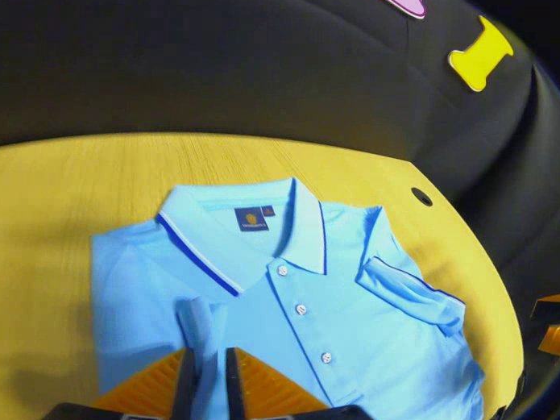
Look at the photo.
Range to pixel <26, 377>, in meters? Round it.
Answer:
0.07m
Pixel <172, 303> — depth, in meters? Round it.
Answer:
0.16m
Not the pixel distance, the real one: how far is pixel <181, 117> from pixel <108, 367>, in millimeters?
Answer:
307mm
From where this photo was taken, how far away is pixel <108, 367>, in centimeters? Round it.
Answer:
11cm
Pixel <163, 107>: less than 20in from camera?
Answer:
Yes
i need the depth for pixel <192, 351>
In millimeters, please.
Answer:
123mm
